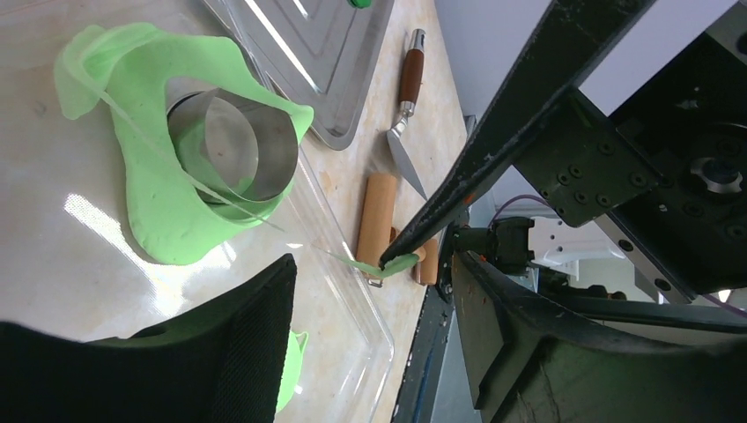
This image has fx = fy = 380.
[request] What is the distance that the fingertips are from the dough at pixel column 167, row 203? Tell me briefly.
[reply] Looks like 0.117 m.
